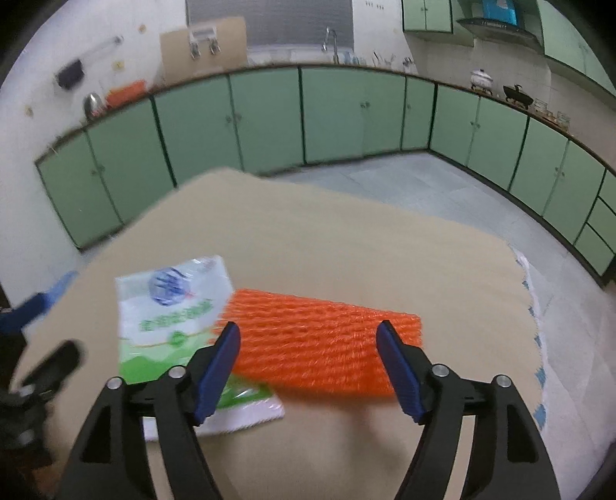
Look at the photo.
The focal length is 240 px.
quick q: the spot at pixel (x=372, y=297) farther from cam than the spot at pixel (x=457, y=205)? (yes/no) Answer: No.
Report the depth value at the spot at pixel (x=190, y=176). Answer: The spot at pixel (x=190, y=176) sits about 1.24 m away.
How far is the spot at pixel (x=372, y=297) located from the spot at pixel (x=190, y=176)? Answer: Best guess: 1.41 m.
Find the depth of the spot at pixel (x=405, y=174). Answer: Roughly 1.55 m from the viewpoint.
What's the depth of the spot at pixel (x=113, y=199) in this frame? Answer: Around 1.04 m.
Checking: how far is the spot at pixel (x=458, y=128) from my camera right now? Answer: I'd estimate 1.52 m.
How far is the spot at pixel (x=457, y=205) located from the spot at pixel (x=458, y=128)? Answer: That's roughly 0.94 m.
